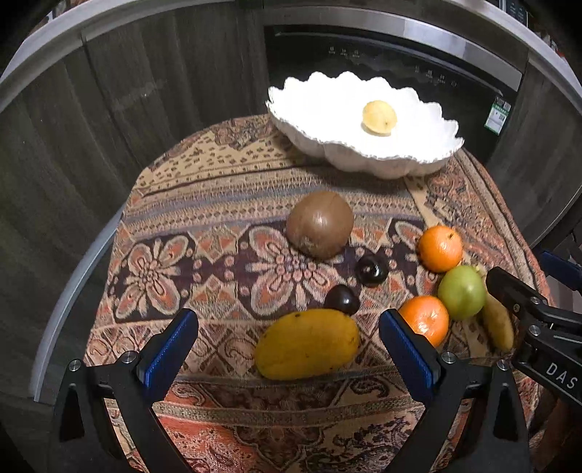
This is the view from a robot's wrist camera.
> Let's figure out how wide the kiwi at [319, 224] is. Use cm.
About 5.4 cm across.
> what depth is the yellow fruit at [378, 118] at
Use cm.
Roughly 26.3 cm.
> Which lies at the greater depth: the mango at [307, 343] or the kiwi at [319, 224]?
The kiwi, I'd say.
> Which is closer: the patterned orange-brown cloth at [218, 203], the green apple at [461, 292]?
It's the green apple.
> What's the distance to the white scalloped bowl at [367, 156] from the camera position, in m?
Around 0.193 m.
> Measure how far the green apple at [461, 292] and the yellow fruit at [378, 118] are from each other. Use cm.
I get 25.3 cm.
